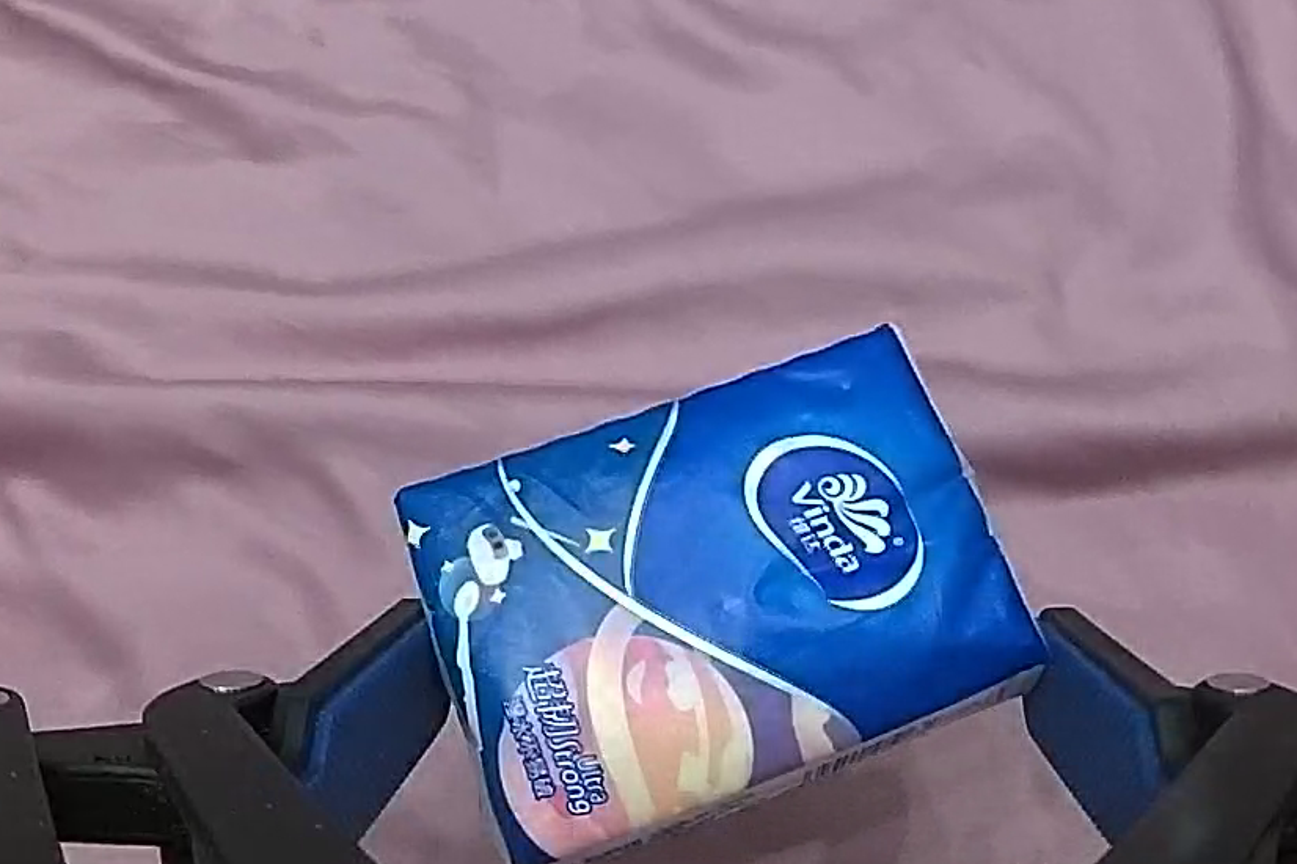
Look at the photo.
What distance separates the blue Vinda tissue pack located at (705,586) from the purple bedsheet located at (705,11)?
20.6 cm
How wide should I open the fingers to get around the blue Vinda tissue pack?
6.1 cm
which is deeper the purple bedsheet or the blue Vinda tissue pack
the purple bedsheet
